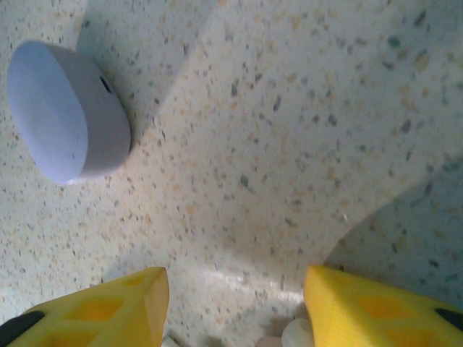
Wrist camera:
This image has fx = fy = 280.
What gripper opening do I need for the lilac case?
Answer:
about 4.3cm
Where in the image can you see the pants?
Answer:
not in the image
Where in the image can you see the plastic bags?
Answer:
no plastic bags in view
